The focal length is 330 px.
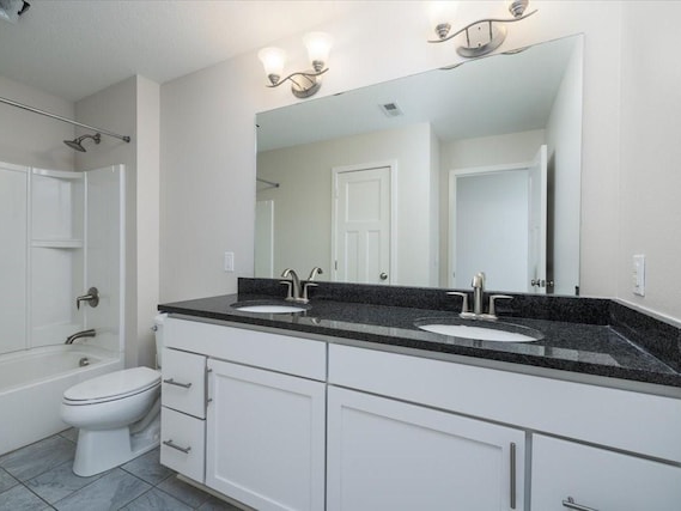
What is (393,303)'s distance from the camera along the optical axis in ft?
4.93

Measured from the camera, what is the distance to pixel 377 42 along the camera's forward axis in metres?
1.55

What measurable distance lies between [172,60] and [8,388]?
2106mm

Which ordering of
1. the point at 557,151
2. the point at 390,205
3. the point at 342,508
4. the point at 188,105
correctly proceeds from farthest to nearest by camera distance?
the point at 188,105 > the point at 390,205 > the point at 557,151 > the point at 342,508

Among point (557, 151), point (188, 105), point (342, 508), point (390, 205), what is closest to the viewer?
point (342, 508)

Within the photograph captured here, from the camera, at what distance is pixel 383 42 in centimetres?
153

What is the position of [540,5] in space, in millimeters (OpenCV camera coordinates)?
(751, -942, 1259)

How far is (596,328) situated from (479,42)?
1.15 meters

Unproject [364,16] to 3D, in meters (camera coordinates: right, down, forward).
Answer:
(0.11, -1.14, 1.56)

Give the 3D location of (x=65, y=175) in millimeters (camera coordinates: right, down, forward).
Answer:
(-2104, -612, 2431)

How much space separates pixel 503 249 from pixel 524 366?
0.67 metres

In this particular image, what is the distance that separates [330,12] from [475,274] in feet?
4.64

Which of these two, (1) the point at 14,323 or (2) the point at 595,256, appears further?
(1) the point at 14,323

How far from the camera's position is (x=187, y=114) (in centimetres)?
215

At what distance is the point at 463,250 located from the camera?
1.43m

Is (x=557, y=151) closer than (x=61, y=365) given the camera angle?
Yes

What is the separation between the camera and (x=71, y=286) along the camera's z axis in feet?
8.25

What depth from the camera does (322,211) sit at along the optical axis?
1.75 meters

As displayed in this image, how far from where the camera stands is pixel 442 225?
146 cm

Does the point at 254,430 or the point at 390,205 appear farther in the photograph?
the point at 390,205

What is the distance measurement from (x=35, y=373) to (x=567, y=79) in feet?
11.4

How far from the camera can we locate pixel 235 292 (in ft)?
6.53

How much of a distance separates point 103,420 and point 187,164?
1535mm
